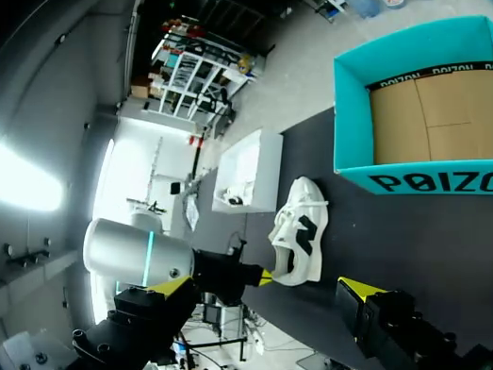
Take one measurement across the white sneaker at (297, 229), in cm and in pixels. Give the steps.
Real span: about 27.8 cm
Opposite edges: (290, 285), (305, 177)
Span in pixels = sqrt((305 - 290)^2 + (285 - 177)^2) = 109 px
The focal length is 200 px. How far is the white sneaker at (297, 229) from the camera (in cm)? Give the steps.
Depth = focal length * real span / span in pixels = 200 * 27.8 / 109 = 51.0 cm
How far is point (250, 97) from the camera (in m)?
3.067
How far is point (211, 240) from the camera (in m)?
1.173
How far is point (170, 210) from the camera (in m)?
4.431
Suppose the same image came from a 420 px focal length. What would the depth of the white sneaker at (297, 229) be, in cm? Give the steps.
Depth = focal length * real span / span in pixels = 420 * 27.8 / 109 = 107.1 cm
